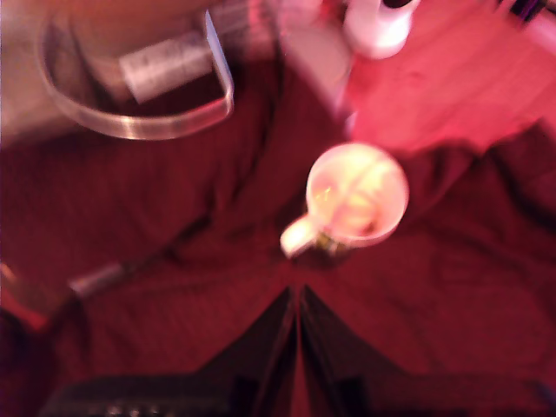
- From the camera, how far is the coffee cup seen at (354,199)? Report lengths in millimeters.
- 358 millimeters
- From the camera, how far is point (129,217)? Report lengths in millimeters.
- 273 millimeters
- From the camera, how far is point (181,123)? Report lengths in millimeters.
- 286 millimeters
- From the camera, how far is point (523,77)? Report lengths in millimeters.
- 503 millimeters
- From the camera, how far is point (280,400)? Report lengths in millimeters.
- 89 millimeters
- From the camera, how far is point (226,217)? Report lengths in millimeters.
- 339 millimeters
